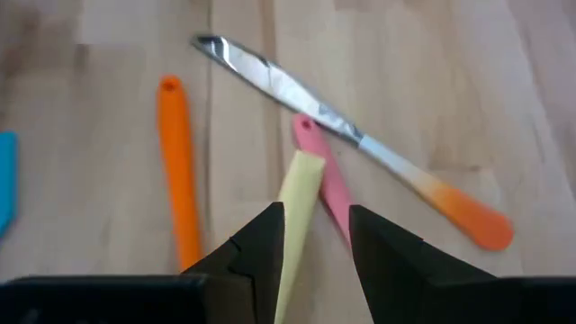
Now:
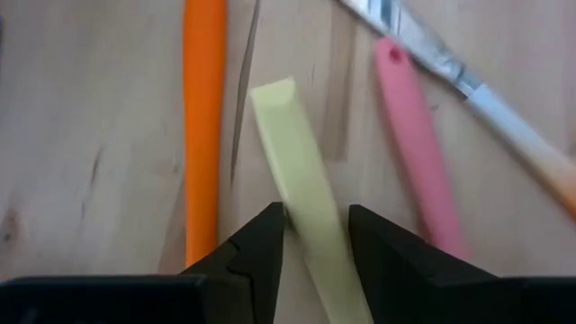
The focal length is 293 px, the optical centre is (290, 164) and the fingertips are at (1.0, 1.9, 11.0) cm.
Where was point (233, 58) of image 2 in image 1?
[196, 136]
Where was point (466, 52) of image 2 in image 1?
[353, 114]
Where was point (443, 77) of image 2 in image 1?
[340, 133]
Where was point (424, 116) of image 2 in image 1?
[331, 162]
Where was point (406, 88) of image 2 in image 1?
[317, 144]
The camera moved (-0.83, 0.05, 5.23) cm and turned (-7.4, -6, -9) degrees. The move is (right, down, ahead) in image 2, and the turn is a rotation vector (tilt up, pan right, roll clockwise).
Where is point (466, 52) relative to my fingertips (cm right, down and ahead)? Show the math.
Same point in image 1: (353, 114)
Lens distortion: small
Without the rotation = (353, 114) rotated by (7.4, 6, 9) degrees = (399, 86)
Parallax in x = 399 − 466 = -67 px
Pixels from centre = 399 − 290 = 109 px
Depth = (focal length × move right − pixels from centre × move ahead) ÷ parallax = (293 × (-0.83) − 109 × 5.23) ÷ (-67) = (-243.19 − 570.07) ÷ (-67) = -813.26 ÷ (-67) = 12.1 cm
Right of the camera ≈ 7.4 cm
Down from the camera ≈ -4.7 cm
Offset = (right, down, depth) − fingertips = (7.4, -4.7, 12.1) − (1.0, 1.9, 11.0) = (6.4, -6.6, 1.1) cm
Between the fingers? no
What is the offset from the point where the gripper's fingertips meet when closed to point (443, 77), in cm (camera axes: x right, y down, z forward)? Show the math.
Same point in image 1: (340, 133)
Lens distortion: small
Without the rotation = (340, 133) rotated by (7.4, 6, 9) degrees = (381, 104)
Parallax in x = 381 − 443 = -62 px
Pixels from centre = 381 − 290 = 91 px
Depth = (focal length × move right − pixels from centre × move ahead) ÷ parallax = (293 × (-0.83) − 91 × 5.23) ÷ (-62) = (-243.19 − 475.93) ÷ (-62) = -719.12 ÷ (-62) = 11.6 cm
Right of the camera = (x − centre x) × depth ÷ focal length = (443 − 290) × 11.6 ÷ 293 = 6.1 cm
Down from the camera = (y − centre y) × depth ÷ focal length = (77 − 164) × 11.6 ÷ 293 = -3.4 cm
Offset = (right, down, depth) − fingertips = (6.1, -3.4, 11.6) − (1.0, 1.9, 11.0) = (5.1, -5.3, 0.6) cm
Between the fingers? no
